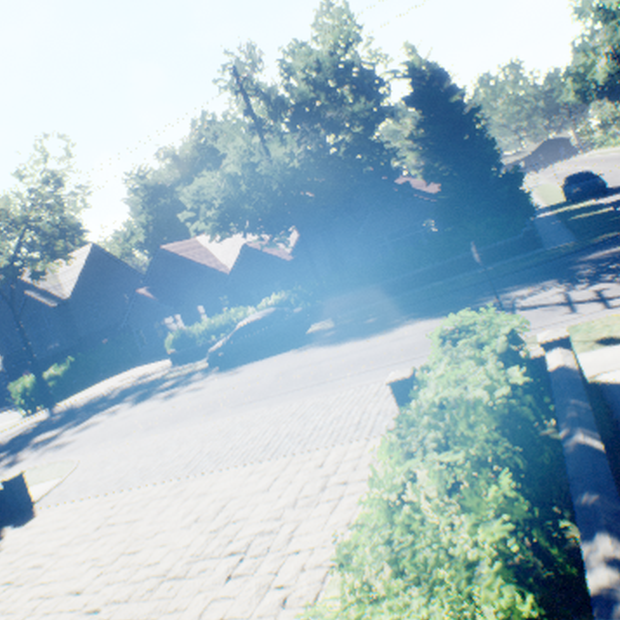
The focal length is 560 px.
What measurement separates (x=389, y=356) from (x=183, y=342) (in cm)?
1783

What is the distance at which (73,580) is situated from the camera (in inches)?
369

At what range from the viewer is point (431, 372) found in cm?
703

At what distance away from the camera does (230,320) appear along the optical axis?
98.7ft

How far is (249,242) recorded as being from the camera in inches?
1492

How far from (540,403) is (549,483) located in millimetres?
1832

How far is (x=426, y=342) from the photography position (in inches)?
623

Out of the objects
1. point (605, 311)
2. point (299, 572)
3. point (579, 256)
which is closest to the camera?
point (299, 572)

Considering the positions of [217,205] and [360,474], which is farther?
[217,205]

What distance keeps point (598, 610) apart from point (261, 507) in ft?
20.1

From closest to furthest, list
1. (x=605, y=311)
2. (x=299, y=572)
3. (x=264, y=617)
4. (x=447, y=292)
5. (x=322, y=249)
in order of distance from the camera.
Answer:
(x=264, y=617) < (x=299, y=572) < (x=605, y=311) < (x=447, y=292) < (x=322, y=249)

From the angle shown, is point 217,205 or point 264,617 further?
point 217,205

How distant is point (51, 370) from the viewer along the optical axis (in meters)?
38.2

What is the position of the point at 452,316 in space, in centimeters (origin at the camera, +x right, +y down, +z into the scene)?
(202, 4, 848)

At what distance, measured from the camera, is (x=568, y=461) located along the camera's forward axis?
5.98 meters

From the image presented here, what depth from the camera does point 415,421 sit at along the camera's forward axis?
20.0ft

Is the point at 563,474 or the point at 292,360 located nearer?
the point at 563,474

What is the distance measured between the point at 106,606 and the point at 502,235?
21.1m

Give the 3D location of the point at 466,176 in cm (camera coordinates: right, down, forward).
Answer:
(703, -625, 2577)

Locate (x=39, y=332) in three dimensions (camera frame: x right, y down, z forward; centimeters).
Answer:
(-2332, 185, 4603)

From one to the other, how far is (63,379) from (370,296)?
24633mm

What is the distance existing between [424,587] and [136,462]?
1271 centimetres

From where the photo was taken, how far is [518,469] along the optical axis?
5.16 m
